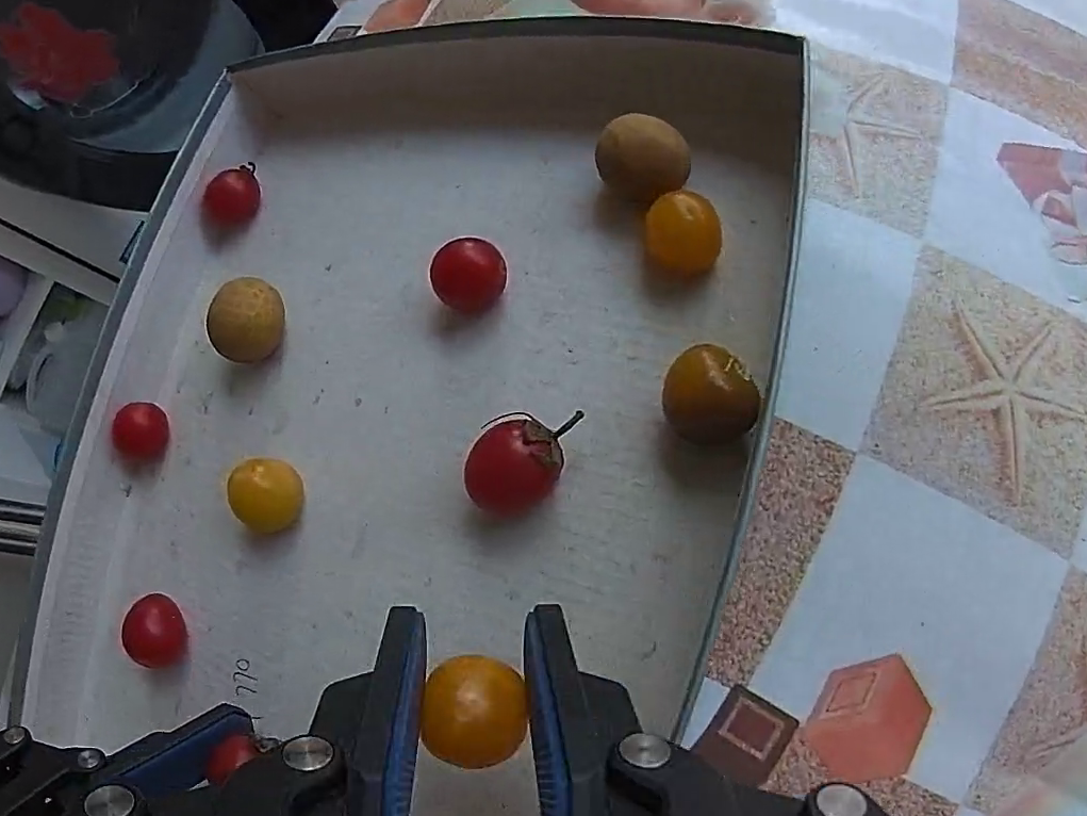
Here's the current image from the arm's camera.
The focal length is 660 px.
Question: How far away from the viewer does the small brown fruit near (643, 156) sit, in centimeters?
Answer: Around 15.0 centimeters

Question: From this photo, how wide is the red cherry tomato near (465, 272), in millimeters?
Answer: Around 20 millimeters

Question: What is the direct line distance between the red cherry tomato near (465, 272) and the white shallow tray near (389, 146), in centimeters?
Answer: Around 7.9 centimeters

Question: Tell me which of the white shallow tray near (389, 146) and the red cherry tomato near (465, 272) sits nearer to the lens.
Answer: The red cherry tomato

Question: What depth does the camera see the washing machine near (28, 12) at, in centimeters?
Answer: Around 36.4 centimeters

